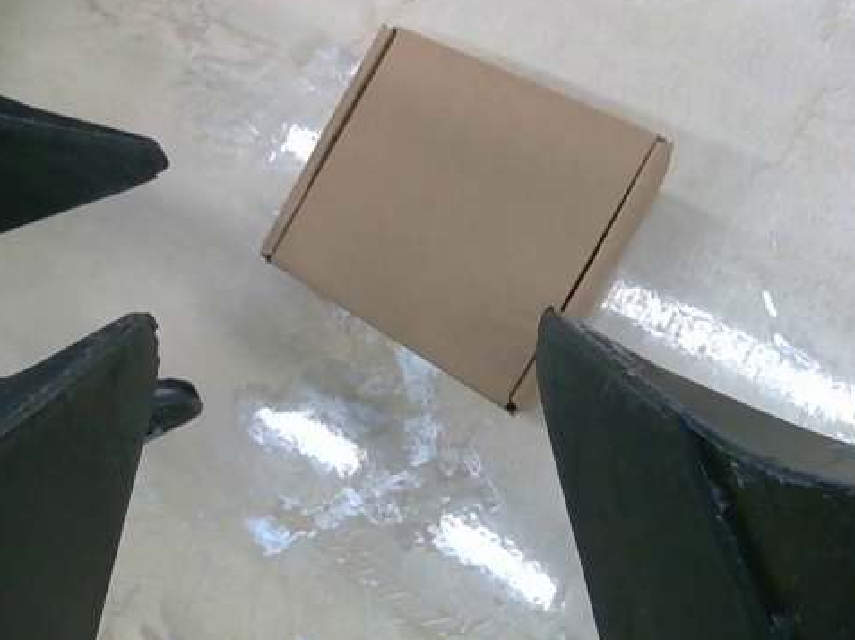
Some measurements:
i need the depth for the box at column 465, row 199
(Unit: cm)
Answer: approximately 24 cm
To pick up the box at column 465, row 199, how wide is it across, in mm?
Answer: approximately 112 mm
